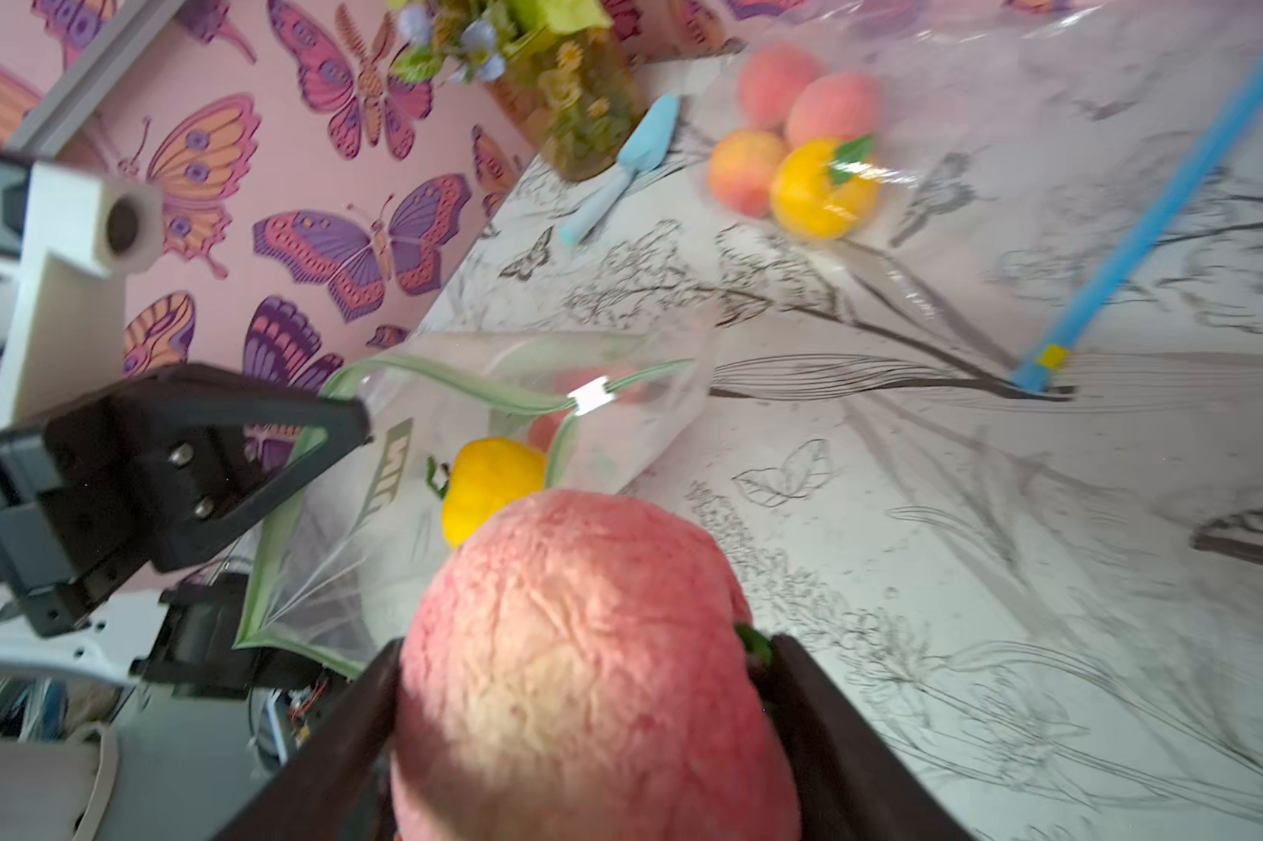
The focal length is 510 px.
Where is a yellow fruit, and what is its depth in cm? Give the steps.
Pixel: (819, 209)
Endpoints: (790, 154), (851, 229)
Size in pixels = √((851 - 790)² + (229 - 154)²) = 97 px
Actual size ≈ 6.8 cm
Depth = focal length × actual size / size in pixels = 510 × 6.8 / 97 = 35.8 cm
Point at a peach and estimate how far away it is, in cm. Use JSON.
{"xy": [748, 155], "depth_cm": 41.2}
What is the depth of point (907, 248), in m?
0.372
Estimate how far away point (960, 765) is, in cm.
24.4
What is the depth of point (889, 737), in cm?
26.2
